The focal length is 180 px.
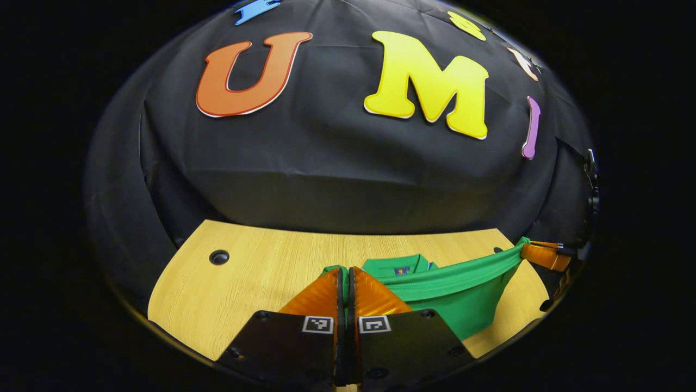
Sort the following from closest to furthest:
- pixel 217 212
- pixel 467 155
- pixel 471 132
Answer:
pixel 471 132
pixel 467 155
pixel 217 212

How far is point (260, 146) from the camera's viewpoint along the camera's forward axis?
317 mm

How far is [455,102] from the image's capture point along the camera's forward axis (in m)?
0.277

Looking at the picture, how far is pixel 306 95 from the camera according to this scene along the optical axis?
0.902 feet

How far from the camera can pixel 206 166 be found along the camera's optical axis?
31.8 cm

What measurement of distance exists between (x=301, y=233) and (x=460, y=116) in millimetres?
506

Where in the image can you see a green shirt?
(462, 296)

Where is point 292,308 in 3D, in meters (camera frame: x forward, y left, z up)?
(0.079, 0.032, -0.074)

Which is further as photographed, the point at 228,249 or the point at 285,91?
the point at 228,249

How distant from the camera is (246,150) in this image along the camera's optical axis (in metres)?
0.316

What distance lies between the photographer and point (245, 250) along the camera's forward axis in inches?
13.01

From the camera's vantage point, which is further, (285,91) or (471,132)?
(471,132)

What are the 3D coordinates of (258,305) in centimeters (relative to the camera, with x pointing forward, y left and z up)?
(21.4, 15.2, -21.0)

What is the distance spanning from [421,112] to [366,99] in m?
0.117

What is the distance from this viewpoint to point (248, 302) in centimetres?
21.4

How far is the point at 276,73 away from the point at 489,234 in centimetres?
82.6

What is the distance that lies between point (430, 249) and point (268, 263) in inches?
15.55

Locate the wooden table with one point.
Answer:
(244, 272)

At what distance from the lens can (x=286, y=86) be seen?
10.28 inches
